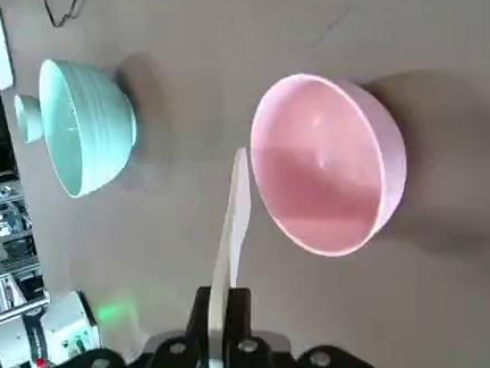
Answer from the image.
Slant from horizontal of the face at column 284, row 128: 64 deg
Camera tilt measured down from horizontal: 34 deg
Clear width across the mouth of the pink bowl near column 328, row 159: 11.3 cm
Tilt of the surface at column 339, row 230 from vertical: 33 deg
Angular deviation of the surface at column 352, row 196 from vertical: 55 deg
